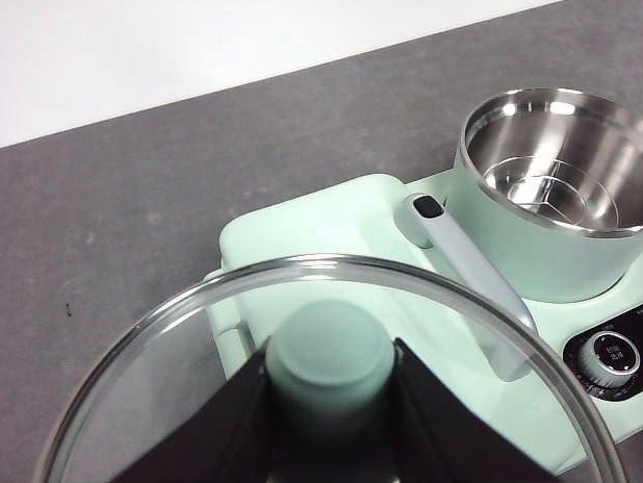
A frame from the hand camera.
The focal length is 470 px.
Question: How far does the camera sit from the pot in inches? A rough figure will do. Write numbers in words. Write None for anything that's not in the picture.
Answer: Sixteen inches

